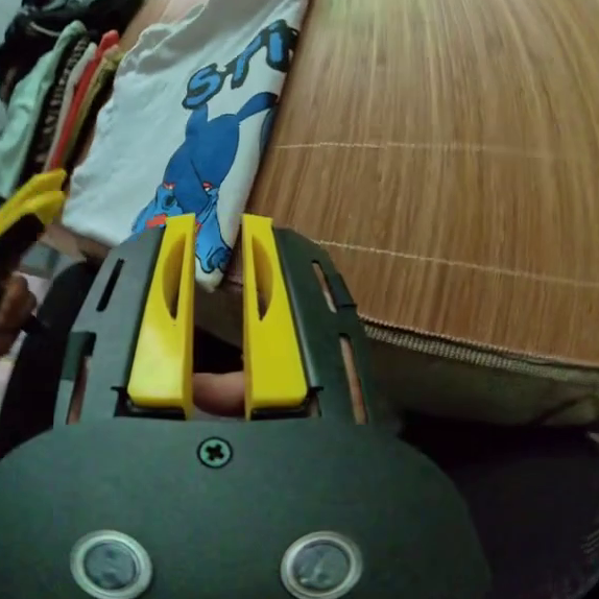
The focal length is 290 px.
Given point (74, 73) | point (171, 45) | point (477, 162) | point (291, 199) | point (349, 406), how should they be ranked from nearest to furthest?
point (349, 406) → point (477, 162) → point (291, 199) → point (171, 45) → point (74, 73)

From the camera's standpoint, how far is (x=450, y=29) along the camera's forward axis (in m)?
0.155

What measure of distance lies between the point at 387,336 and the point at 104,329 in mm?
142

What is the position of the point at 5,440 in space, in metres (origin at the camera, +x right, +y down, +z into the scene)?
(-0.401, 0.248, 0.262)

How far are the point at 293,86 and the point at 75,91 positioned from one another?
51.4cm

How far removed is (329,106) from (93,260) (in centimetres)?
40.9

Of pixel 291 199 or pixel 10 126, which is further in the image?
pixel 10 126

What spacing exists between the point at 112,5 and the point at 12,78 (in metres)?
0.547

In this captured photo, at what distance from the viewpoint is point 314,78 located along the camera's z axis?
0.662 feet

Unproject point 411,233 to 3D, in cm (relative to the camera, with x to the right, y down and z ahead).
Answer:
(6.8, -3.6, 16.7)

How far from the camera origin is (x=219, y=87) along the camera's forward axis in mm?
228

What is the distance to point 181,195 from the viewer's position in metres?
0.233

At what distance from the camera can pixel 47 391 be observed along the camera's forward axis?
291mm

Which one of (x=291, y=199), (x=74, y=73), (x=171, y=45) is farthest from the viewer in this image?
(x=74, y=73)

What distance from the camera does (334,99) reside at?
0.635ft

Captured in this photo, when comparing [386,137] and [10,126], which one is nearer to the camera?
[386,137]

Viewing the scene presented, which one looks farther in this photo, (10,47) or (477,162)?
(10,47)

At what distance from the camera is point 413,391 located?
19.2 cm

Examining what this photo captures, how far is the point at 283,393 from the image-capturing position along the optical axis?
0.069m

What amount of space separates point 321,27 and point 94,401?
0.326m

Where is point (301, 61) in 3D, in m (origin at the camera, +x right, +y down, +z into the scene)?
(0.014, -0.213, 0.209)

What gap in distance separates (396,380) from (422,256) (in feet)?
0.265

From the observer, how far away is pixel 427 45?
164 millimetres
